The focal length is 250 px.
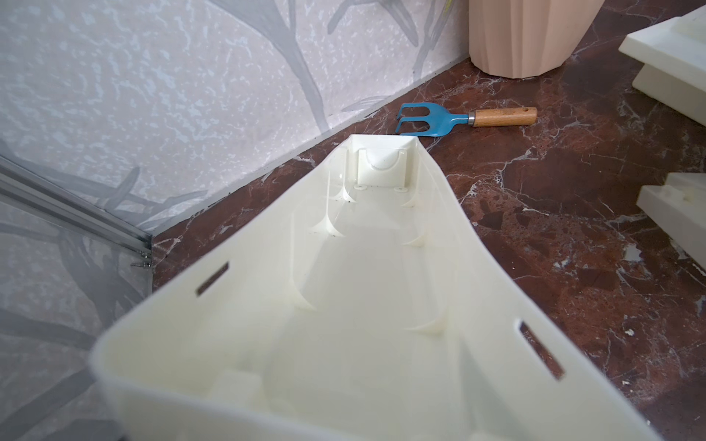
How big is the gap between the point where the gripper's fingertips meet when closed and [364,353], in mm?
8

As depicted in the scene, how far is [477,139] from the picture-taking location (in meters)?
0.37

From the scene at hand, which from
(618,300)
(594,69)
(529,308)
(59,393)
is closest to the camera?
(529,308)

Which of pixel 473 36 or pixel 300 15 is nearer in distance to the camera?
pixel 300 15

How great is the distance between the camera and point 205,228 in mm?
407

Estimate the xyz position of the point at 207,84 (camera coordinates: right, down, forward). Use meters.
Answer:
(-0.200, -0.176, 0.345)

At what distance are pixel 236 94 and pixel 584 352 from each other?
503mm

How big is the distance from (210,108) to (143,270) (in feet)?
0.99

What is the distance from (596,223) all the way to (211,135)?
52.6 cm

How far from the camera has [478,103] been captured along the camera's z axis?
0.40m

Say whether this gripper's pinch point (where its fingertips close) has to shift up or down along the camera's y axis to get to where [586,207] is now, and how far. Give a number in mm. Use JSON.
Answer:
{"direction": "up", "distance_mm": 63}

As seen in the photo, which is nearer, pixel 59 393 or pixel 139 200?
pixel 59 393

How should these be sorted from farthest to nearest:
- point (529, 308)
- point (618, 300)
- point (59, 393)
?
point (59, 393), point (618, 300), point (529, 308)

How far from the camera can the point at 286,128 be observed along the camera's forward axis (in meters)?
0.44

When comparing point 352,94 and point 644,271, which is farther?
point 352,94

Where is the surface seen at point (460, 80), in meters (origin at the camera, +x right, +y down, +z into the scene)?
(0.190, -0.228, 0.433)

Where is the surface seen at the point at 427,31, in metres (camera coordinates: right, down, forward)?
(0.132, -0.307, 0.433)

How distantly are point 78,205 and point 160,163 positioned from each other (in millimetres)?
120

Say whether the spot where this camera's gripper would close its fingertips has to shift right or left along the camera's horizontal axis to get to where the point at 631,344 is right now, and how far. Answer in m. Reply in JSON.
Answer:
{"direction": "right", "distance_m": 0.252}

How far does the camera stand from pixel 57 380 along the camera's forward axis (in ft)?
0.91

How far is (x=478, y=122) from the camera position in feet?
1.19

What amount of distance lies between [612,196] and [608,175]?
1.11 inches

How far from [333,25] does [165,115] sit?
10.61 inches

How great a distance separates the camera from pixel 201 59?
32.3 centimetres

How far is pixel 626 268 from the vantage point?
0.25m

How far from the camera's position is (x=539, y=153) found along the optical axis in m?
0.33

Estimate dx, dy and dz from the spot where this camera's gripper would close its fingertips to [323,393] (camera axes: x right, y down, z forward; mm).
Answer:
(-10, 8, -7)
